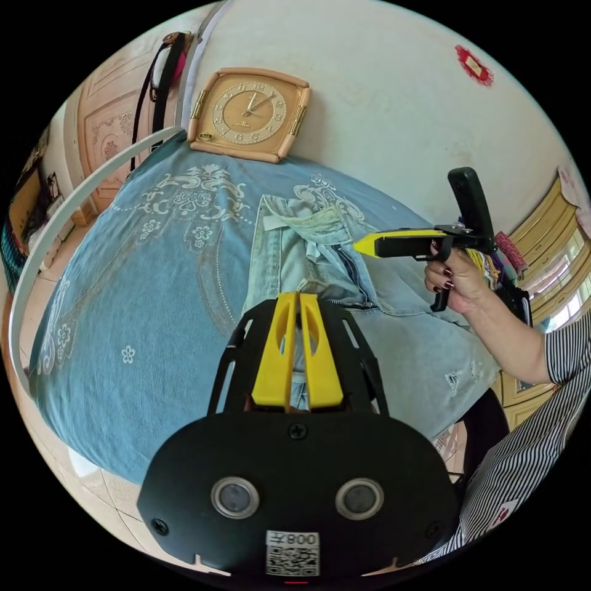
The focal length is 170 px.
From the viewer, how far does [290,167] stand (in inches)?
21.10

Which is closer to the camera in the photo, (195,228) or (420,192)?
(195,228)

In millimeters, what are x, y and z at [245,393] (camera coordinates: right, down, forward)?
(-21, 37, 62)

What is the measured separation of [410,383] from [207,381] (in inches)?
13.42

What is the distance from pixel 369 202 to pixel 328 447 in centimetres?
77.8

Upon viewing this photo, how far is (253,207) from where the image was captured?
37.2cm

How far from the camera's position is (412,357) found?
0.295 metres

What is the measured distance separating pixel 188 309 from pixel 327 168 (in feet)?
2.636

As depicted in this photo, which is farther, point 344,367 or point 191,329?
point 191,329

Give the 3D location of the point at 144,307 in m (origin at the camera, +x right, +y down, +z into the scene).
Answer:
(-0.229, 0.010, 0.199)

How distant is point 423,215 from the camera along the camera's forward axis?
2.858 feet

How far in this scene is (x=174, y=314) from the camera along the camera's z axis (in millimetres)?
215

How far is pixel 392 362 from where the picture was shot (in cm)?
27.5

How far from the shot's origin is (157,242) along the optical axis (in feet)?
0.822

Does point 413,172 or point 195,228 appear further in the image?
point 413,172

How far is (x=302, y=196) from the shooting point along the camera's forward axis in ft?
1.523

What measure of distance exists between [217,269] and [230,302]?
6.5 cm

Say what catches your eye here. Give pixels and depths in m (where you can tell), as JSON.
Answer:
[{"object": "light blue jeans", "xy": [407, 345], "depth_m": 0.304}, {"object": "striped sleeve", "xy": [567, 354]}, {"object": "blue patterned bedcover", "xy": [141, 295], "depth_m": 0.204}, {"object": "tan square clock", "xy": [249, 114]}, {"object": "white bed rail", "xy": [50, 234]}]
